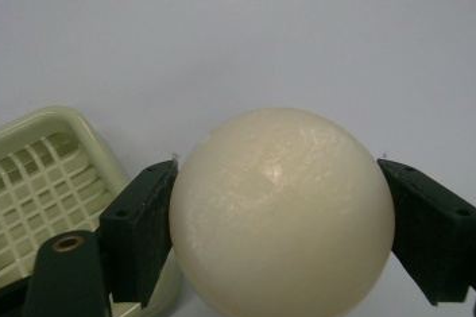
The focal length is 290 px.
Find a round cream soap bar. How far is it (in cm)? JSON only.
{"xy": [282, 212], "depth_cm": 7.2}
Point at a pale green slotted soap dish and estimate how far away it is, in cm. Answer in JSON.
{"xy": [43, 178], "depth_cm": 15.8}
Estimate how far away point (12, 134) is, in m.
0.151
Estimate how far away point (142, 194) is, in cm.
7.5
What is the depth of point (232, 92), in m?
0.210
